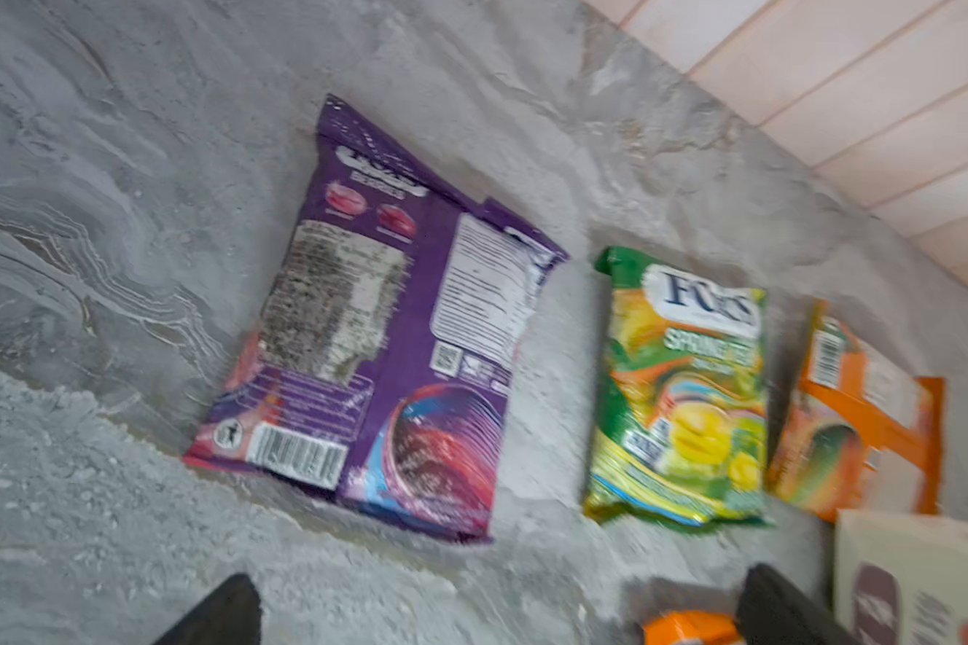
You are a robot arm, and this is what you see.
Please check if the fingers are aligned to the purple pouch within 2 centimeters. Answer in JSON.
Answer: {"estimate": false}
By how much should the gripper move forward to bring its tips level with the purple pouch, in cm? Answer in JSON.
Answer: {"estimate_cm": 12}
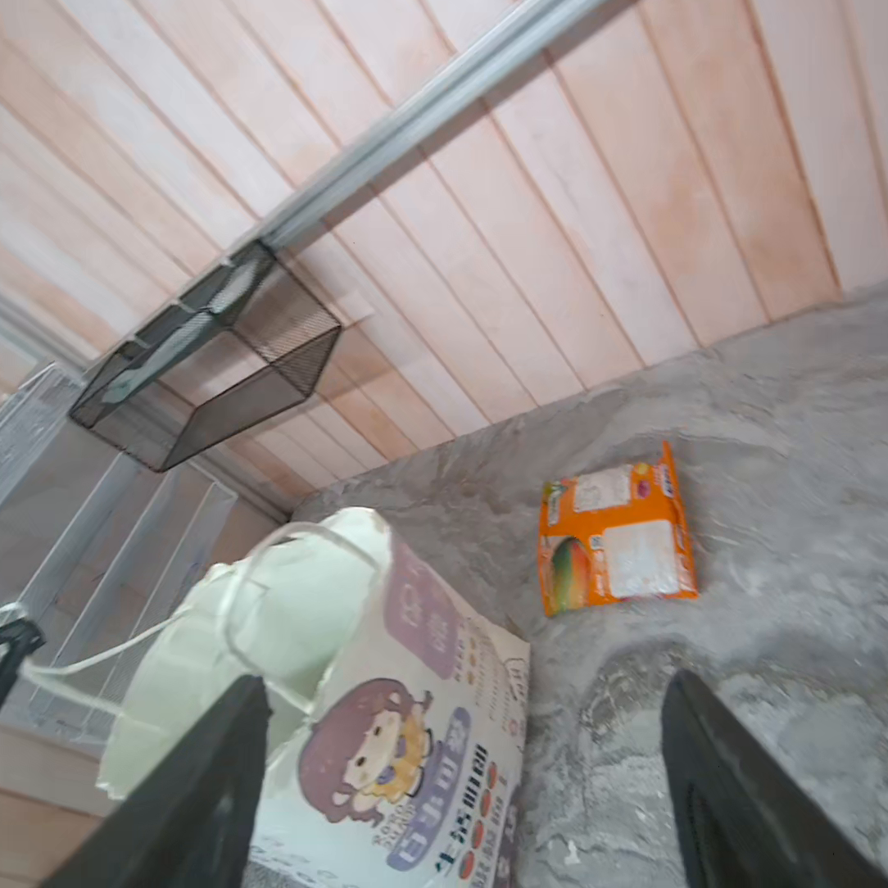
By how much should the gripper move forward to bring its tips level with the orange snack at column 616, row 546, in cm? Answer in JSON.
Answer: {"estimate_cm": 33}
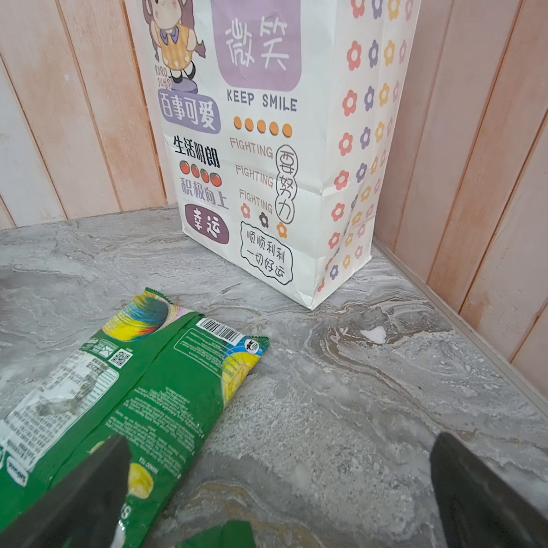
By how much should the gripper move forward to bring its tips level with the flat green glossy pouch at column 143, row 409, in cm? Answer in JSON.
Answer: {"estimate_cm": 8}
